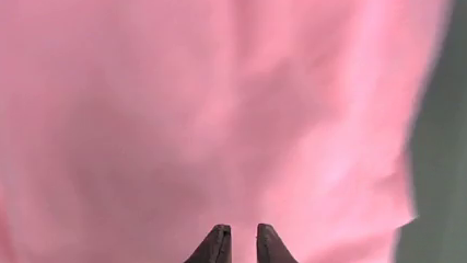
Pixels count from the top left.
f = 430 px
Prompt: Give the straight-line distance between the cloth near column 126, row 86 and the tool tip. Use millimetres.
Response: 75mm.

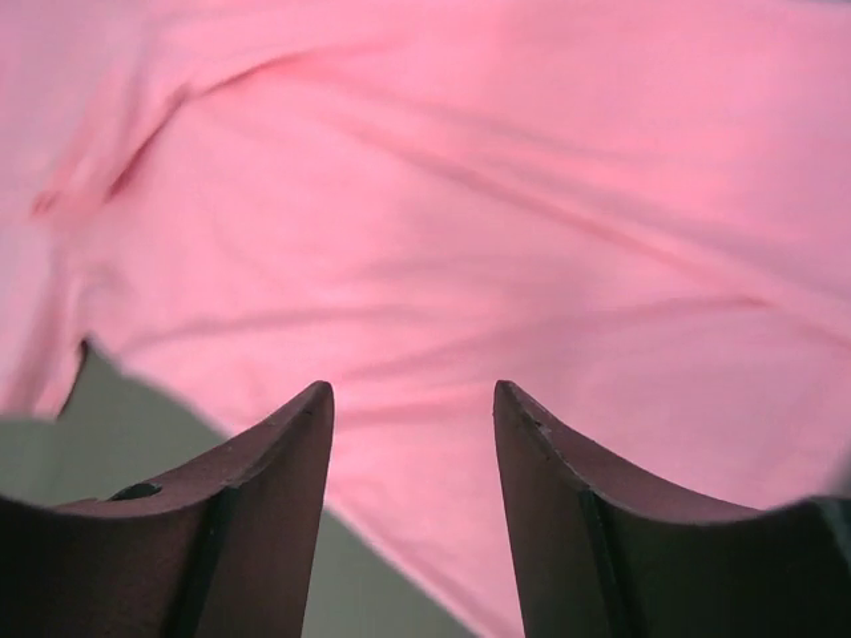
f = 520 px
Prompt: Give the straight-line distance between the cloth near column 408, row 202 and the tool tip. Use millimetres.
Response: 140mm.

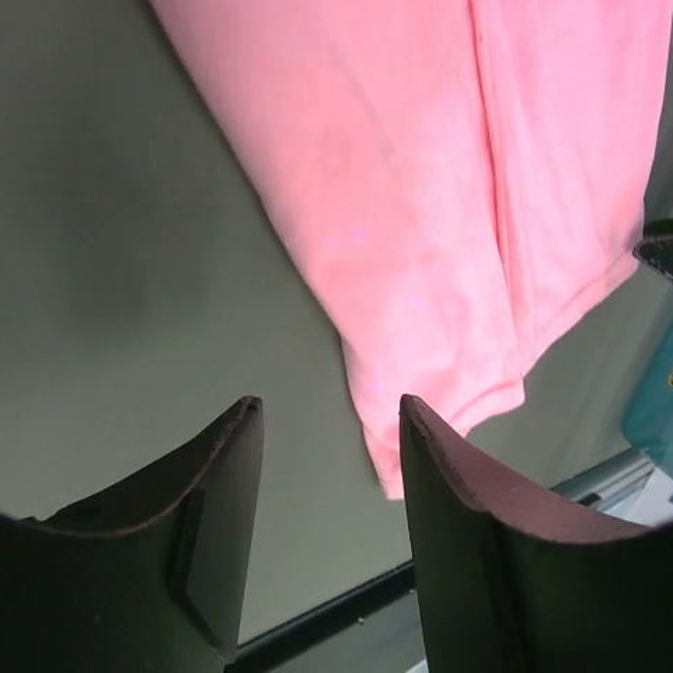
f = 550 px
Prompt: Give the straight-line distance between the cloth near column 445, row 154 and the tool tip. Use millimetres.
Response: 108mm.

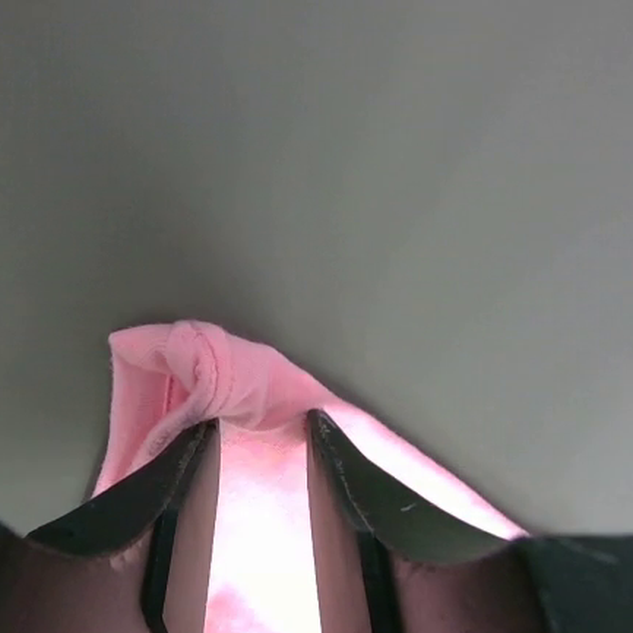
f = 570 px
Prompt: Give the straight-line distance between the cloth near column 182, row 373 and the tool tip. Use millimetres.
Response: 27mm.

